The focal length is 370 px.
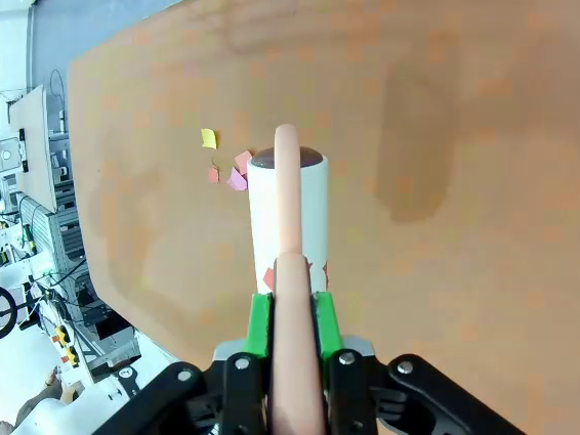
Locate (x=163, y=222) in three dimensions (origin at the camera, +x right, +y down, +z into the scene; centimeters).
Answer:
(-19.7, 0.7, 55.6)

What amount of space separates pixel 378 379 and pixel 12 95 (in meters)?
5.72

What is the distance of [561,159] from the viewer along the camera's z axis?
0.22 metres

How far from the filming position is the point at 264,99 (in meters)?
0.38

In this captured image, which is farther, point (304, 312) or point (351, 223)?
point (351, 223)

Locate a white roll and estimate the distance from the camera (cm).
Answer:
[314, 211], 18.8 cm

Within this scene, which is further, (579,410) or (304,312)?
(579,410)

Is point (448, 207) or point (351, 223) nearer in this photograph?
point (448, 207)

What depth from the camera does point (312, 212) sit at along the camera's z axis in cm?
18.8

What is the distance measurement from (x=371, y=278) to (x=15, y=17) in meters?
5.92

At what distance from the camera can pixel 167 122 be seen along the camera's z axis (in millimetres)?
493

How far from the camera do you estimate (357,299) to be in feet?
1.18

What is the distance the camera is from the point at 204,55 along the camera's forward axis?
16.51 inches

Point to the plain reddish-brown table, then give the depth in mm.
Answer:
(462, 134), 262 mm

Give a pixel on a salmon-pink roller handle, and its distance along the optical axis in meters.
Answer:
[290,277], 0.158 meters

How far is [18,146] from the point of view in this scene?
5.613ft

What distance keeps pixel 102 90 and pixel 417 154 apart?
582 mm

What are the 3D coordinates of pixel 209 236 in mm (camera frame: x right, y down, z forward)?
(-107, 25, 487)

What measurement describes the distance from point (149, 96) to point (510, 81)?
47.6 centimetres

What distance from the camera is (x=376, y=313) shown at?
1.148 ft
